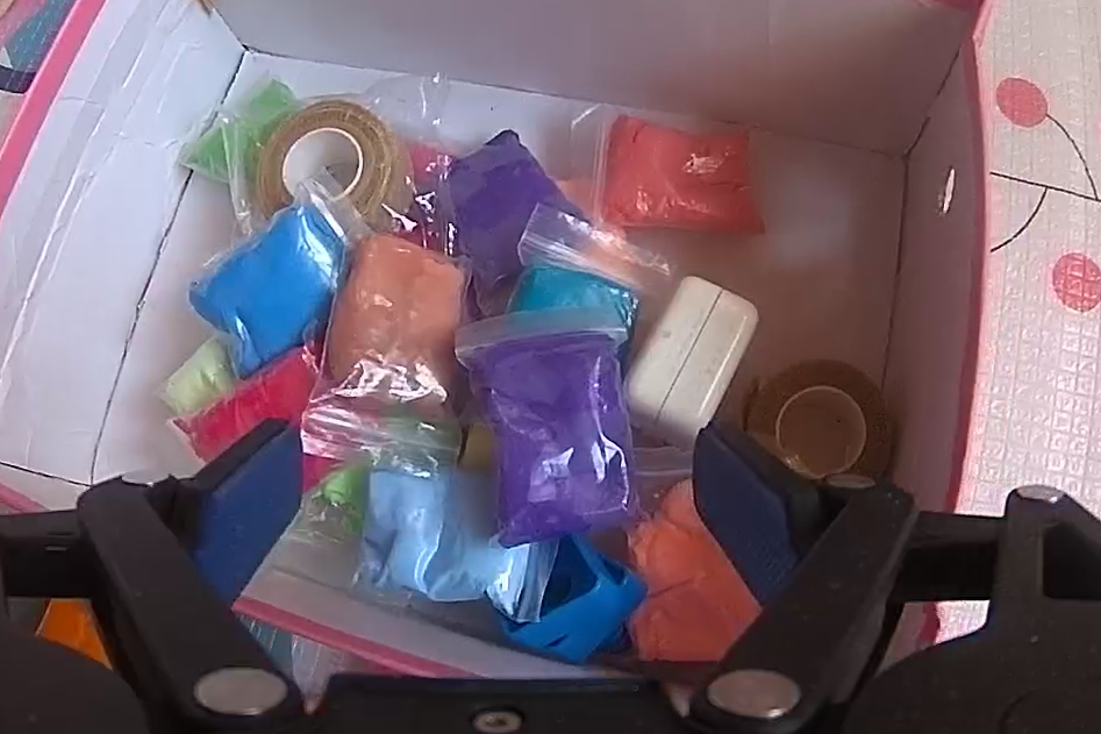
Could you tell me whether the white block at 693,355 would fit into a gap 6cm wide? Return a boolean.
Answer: true
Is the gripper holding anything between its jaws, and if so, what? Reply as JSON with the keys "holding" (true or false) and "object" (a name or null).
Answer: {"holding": false, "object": null}
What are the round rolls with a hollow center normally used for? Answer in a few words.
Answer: Sticking or sealing things
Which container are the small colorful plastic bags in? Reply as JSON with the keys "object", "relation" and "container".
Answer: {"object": "small colorful plastic bags", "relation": "in", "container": "white box with pink edges"}
